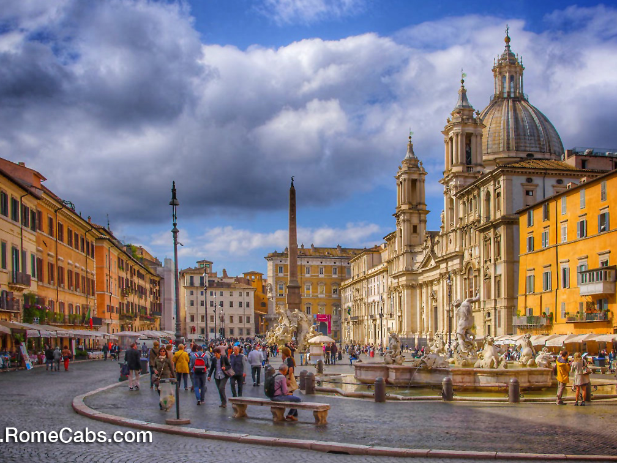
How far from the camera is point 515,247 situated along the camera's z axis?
64879 millimetres

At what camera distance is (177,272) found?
32602 millimetres

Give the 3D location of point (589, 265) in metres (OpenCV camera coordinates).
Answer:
(16.95, 2.05, 49.44)

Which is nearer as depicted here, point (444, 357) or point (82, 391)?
point (82, 391)

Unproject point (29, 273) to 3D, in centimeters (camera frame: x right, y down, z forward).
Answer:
(-1541, 232, 4549)

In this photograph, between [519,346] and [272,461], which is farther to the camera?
[519,346]

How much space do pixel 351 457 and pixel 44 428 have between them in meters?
6.17

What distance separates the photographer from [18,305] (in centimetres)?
4239

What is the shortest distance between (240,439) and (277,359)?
42.4 m

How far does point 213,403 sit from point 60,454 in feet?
26.8

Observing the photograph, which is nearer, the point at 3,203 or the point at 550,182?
the point at 3,203

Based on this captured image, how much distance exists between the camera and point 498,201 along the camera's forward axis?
220 ft

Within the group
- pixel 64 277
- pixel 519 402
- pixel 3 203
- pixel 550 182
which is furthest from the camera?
pixel 550 182

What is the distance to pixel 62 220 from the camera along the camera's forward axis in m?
53.7

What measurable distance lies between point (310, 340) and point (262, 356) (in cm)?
2806

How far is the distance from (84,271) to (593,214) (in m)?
35.5

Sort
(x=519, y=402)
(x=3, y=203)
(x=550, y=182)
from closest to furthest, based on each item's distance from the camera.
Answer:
1. (x=519, y=402)
2. (x=3, y=203)
3. (x=550, y=182)

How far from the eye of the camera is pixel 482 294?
69.9 metres

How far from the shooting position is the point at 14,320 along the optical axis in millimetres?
42521

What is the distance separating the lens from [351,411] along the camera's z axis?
19290 millimetres

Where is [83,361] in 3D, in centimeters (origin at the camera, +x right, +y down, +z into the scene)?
(-1390, 804, 5082)

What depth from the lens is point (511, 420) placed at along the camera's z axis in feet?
57.0

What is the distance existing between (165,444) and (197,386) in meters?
6.72
